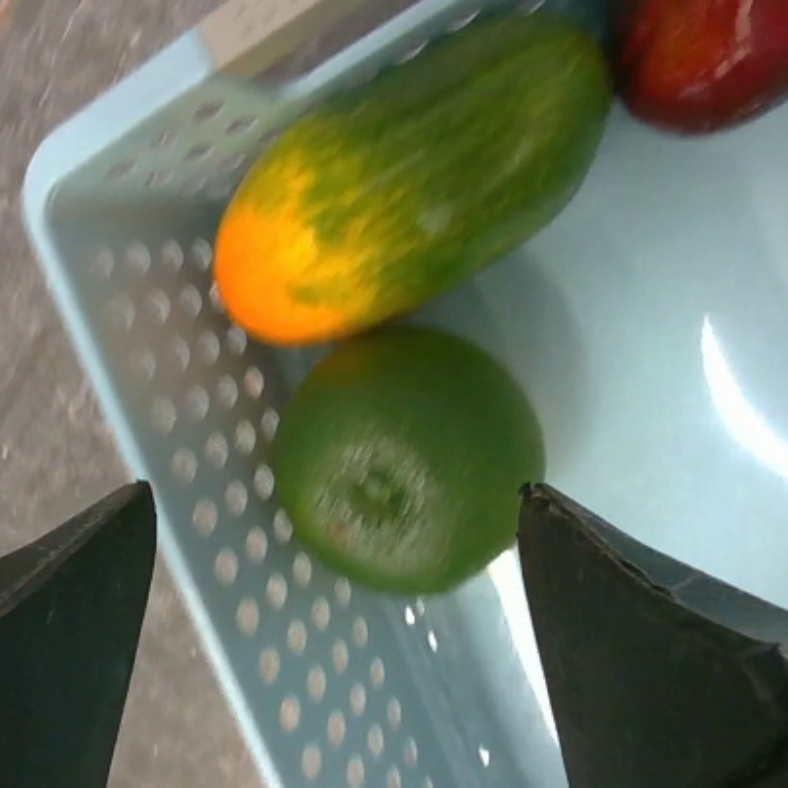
<question>If someone said the camera shows the bright red fruit seen at (724, 24) on the gripper's right, would you agree or disagree?
[1] agree
[2] disagree</question>
<answer>1</answer>
<question>In a 180-degree rotated copy of this photo, is the gripper to the right of the bright red fruit seen at (724, 24)?
[1] no
[2] yes</question>
<answer>2</answer>
